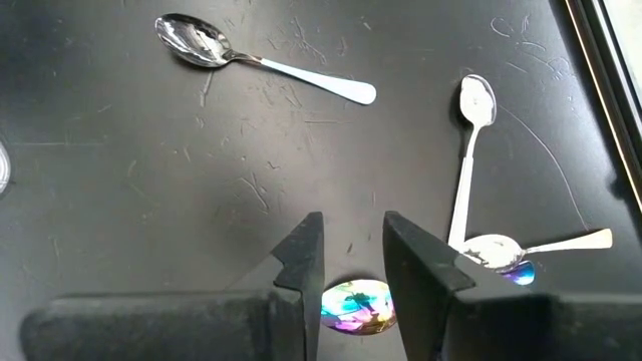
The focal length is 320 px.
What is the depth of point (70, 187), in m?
0.23
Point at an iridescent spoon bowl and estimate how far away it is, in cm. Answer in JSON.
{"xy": [358, 303], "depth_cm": 25.3}
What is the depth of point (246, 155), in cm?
25.1
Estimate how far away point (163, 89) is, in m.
0.24
